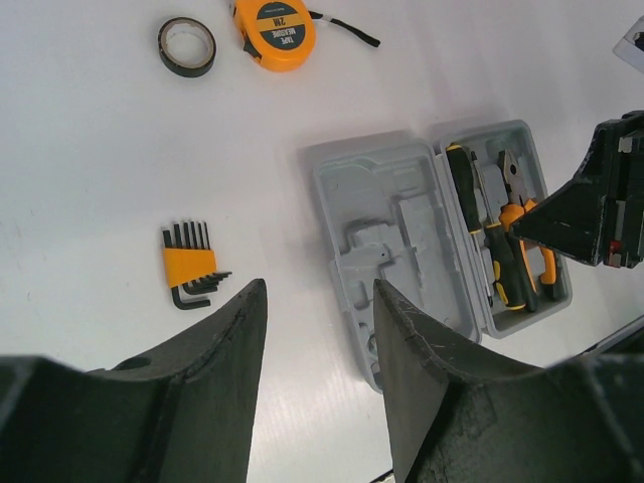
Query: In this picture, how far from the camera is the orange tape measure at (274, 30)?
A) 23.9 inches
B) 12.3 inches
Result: B) 12.3 inches
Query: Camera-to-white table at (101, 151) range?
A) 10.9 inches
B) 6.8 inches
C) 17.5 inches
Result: A) 10.9 inches
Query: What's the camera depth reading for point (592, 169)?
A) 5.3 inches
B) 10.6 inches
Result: B) 10.6 inches
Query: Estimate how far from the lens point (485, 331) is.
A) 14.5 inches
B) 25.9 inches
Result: A) 14.5 inches
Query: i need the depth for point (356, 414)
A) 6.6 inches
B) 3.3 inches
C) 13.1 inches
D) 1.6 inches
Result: C) 13.1 inches
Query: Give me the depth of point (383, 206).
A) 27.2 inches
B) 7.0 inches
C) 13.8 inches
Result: C) 13.8 inches
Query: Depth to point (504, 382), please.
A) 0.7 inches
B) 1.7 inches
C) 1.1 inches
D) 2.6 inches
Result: B) 1.7 inches
